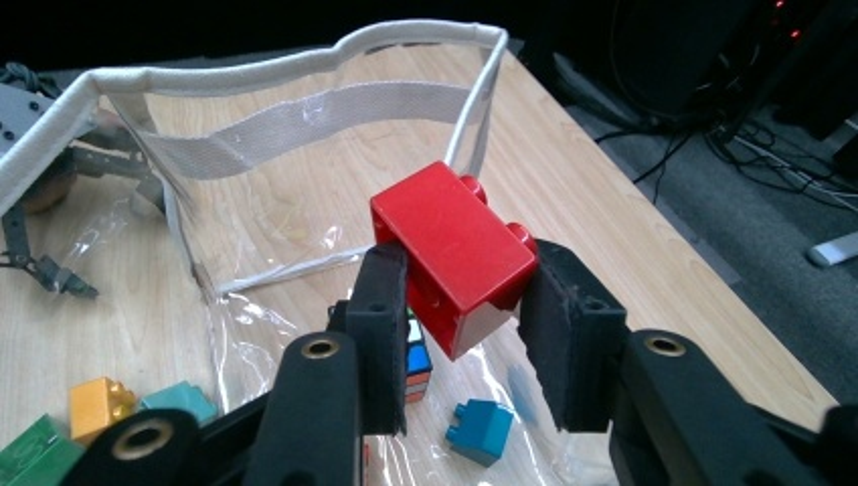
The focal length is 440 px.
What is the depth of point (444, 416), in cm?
30.2
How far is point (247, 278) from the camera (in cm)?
34.1
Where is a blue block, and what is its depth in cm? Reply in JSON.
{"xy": [478, 438], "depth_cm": 27.0}
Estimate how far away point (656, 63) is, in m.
1.43
